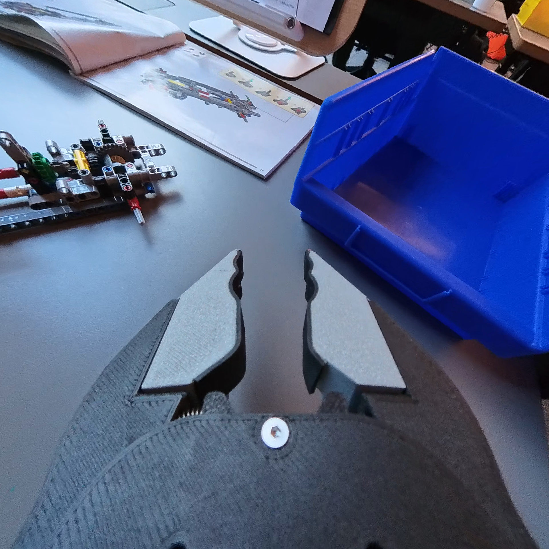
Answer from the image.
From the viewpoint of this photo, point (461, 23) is 1028 millimetres away.
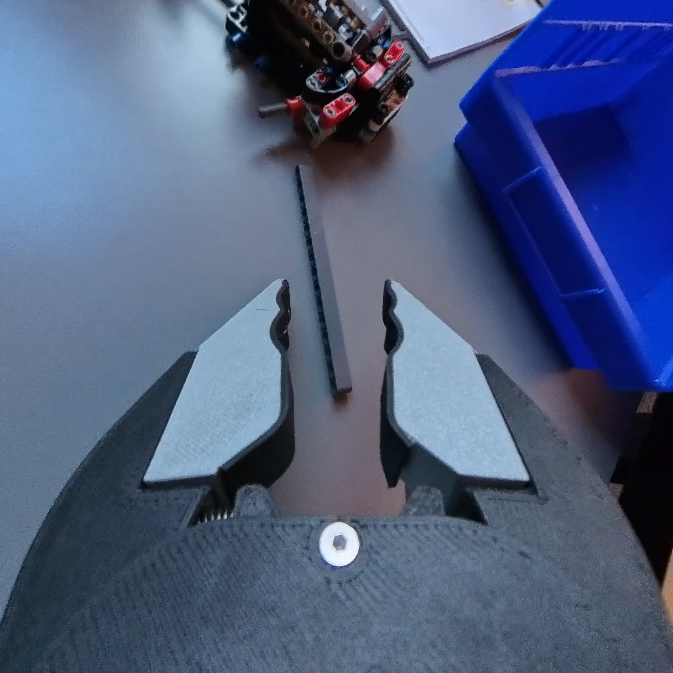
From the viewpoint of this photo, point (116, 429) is 73 millimetres away.
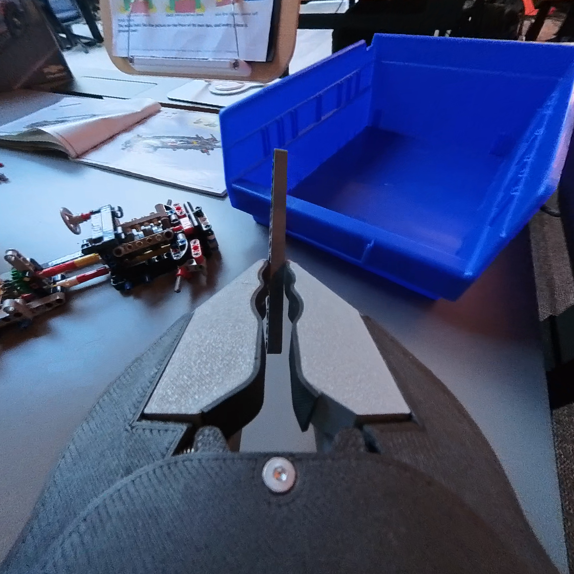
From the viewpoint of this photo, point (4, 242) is 279 millimetres away.
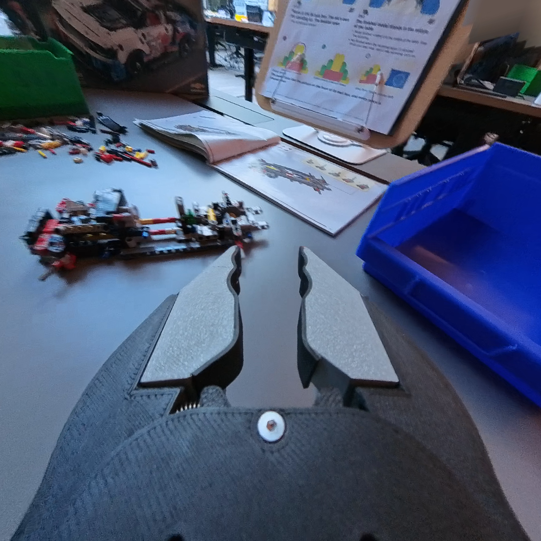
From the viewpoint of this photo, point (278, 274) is 255 millimetres away.
